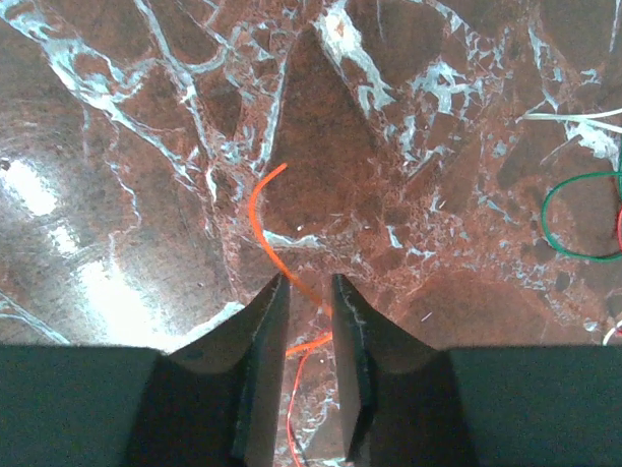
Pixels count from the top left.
Looking at this photo, would you say the spot at x=543, y=57 is nearer to the camera than the spot at x=523, y=301?
Yes

Looking at this photo, would you say the spot at x=566, y=191 is nearer to the camera than the spot at x=95, y=338?
No

If you measured straight from the spot at x=95, y=338 to the spot at x=543, y=57 with a ruler, what would you get, in mm?
264 millimetres

What is the direct line distance between the spot at x=523, y=301 and the spot at x=604, y=38, in mm?
148 millimetres

